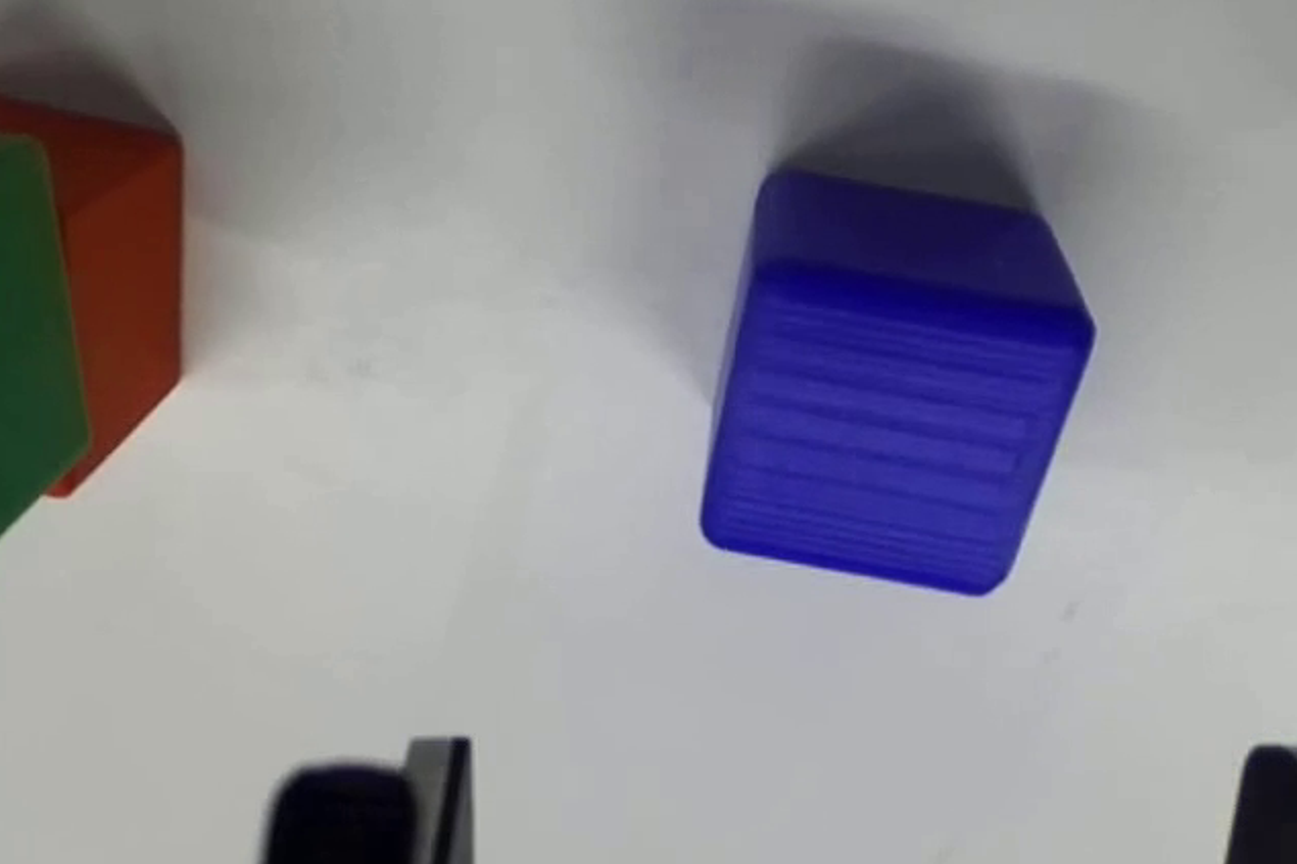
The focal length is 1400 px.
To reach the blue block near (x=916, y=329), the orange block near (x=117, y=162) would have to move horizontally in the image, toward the right.
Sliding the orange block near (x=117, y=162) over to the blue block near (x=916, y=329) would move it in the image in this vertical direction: down.
